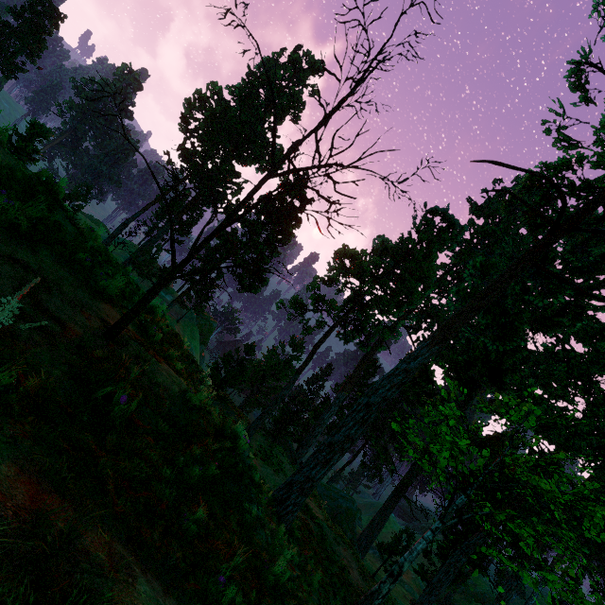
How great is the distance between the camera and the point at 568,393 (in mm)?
20766

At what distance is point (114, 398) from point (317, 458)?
1017 centimetres

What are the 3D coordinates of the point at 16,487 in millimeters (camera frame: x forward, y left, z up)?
(1969, 1861, -1203)

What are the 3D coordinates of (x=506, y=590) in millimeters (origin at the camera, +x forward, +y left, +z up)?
(25562, -17215, -24324)

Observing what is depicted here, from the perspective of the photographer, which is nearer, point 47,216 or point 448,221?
point 47,216

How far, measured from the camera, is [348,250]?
846 inches

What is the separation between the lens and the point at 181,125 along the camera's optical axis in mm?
41469

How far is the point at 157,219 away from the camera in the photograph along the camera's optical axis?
64562 mm

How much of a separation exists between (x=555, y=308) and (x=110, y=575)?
168 feet

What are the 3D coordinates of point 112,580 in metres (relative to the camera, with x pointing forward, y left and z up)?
(1.94, 1.22, -1.79)

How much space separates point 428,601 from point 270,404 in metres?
16.6

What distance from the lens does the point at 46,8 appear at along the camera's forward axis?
46.4 meters

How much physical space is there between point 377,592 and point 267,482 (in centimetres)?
800

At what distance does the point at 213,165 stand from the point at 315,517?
4147 cm

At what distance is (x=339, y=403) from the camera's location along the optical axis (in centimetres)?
4269

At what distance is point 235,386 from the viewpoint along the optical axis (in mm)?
23188

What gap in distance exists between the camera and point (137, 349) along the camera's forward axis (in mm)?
5125

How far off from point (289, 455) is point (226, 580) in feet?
126

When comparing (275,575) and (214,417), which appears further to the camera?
(214,417)

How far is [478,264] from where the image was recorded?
52.9 ft

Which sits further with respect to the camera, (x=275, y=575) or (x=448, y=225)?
(x=448, y=225)

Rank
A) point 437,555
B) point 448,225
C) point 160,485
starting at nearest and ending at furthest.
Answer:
point 160,485 → point 448,225 → point 437,555

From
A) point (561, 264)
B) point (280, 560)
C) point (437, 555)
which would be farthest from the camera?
point (561, 264)
